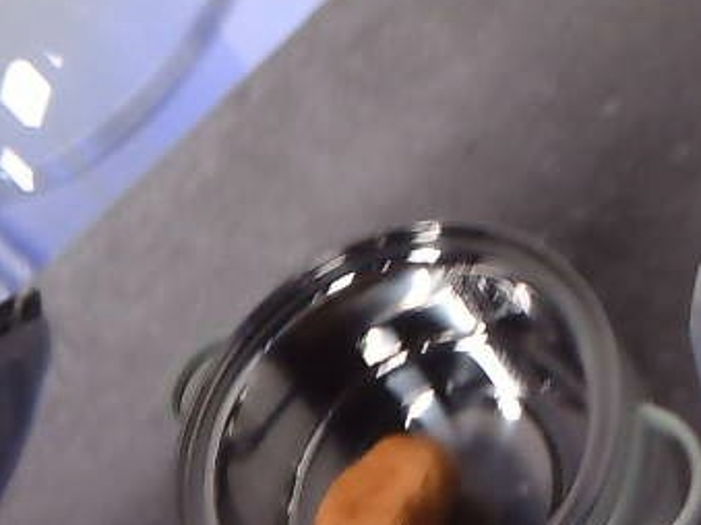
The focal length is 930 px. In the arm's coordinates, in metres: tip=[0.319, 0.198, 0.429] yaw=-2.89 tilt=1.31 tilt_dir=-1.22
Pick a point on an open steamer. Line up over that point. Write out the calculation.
Open steamer: pixel (515, 466)
Spot straight below the gripper: below the image
Error right in the image ≈ -0.049 m
Error up in the image ≈ 0.216 m
Image right, in the arm's axes = (cos(yaw), sin(yaw)) = (cos(-2.89), sin(-2.89)) = (-0.969, -0.249)
Image up, in the arm's axes = (-sin(yaw), cos(yaw)) = (0.249, -0.969)
Move = error right × image right + error up × image up = -0.049 × (-0.969, -0.249) + 0.216 × (0.249, -0.969) = (0.101, -0.197) m
Goal = tip + move = (0.319, 0.198) + (0.101, -0.197) = (0.420, 0.001) m
Distance to move = √(0.101² + (-0.197)²) = 0.221 m
Lined up before moving (within 0.02 m)? 0.221 ≥ 0.02, so no
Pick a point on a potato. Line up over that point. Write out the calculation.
Potato: pixel (383, 507)
Spot straight below the gripper: below the image
Error right in the image ≈ -0.105 m
Error up in the image ≈ 0.164 m
Image right, in the arm's axes = (cos(yaw), sin(yaw)) = (cos(-2.89), sin(-2.89)) = (-0.969, -0.249)
Image up, in the arm's axes = (-sin(yaw), cos(yaw)) = (0.249, -0.969)
Move = error right × image right + error up × image up = -0.105 × (-0.969, -0.249) + 0.164 × (0.249, -0.969) = (0.143, -0.133) m
Goal = tip + move = (0.319, 0.198) + (0.143, -0.133) = (0.462, 0.065) m
Distance to move = √(0.143² + (-0.133)²) = 0.195 m
Lined up before moving (within 0.02 m)? 0.195 ≥ 0.02, so no
